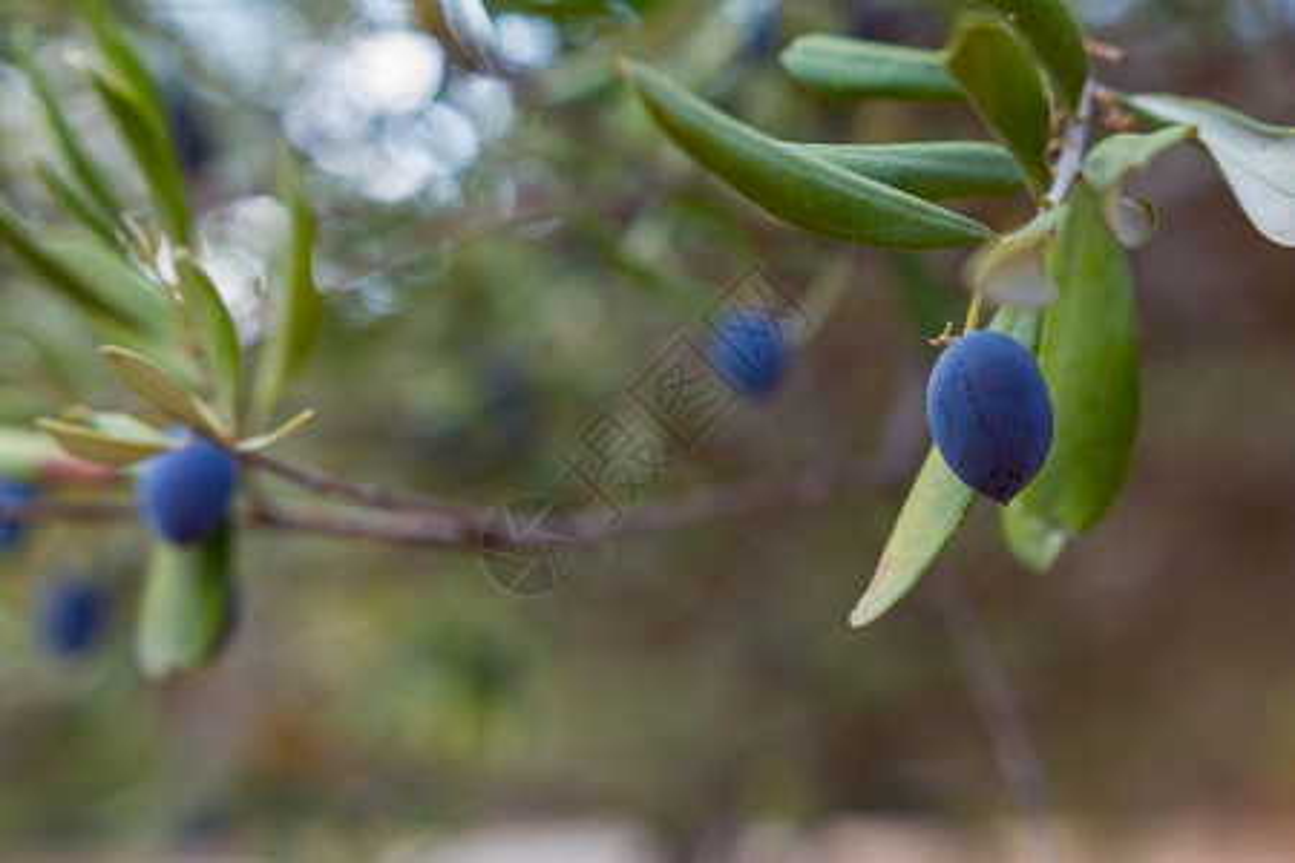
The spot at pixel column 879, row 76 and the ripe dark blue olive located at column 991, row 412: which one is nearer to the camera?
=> The ripe dark blue olive located at column 991, row 412
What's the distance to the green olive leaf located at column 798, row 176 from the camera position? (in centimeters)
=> About 18.7 centimetres
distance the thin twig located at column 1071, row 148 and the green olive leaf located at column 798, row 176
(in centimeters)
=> About 3.5 centimetres
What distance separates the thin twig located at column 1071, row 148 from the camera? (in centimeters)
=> About 20.4 centimetres
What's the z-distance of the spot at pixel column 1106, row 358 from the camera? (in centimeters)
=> About 21.0 centimetres
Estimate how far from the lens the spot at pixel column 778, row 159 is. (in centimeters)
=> About 18.7 centimetres
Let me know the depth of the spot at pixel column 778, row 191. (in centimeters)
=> About 18.7 centimetres
